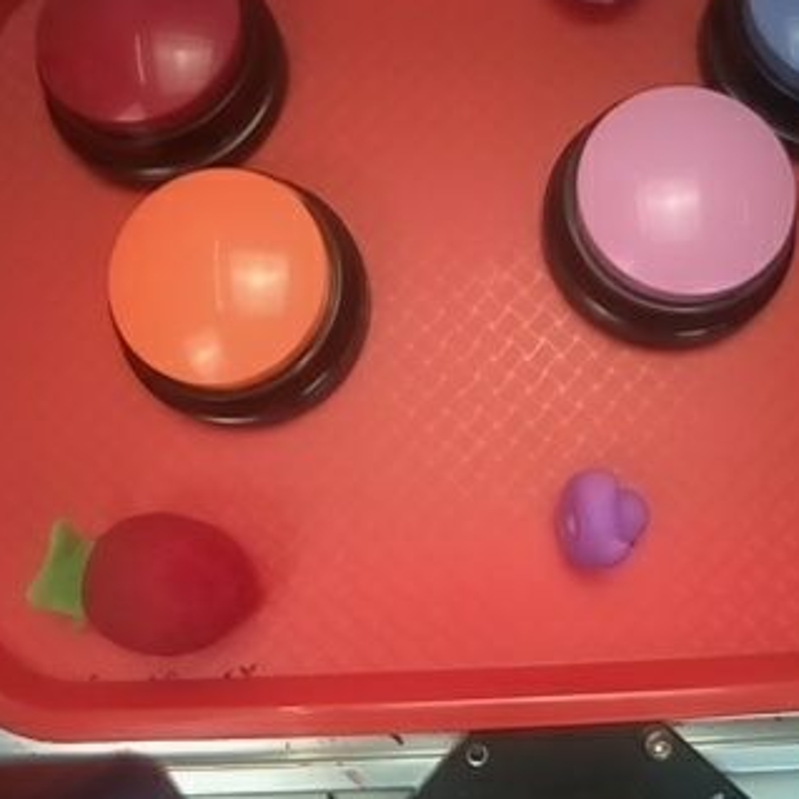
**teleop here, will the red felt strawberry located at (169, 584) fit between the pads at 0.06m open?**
yes

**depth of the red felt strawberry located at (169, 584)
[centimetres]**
around 24.4cm

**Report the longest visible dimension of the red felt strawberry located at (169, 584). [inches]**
around 2.5in

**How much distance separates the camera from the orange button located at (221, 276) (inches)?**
around 9.8in

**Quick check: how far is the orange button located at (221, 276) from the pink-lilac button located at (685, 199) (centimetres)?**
around 14.5cm

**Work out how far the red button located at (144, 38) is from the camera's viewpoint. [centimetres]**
around 25.8cm

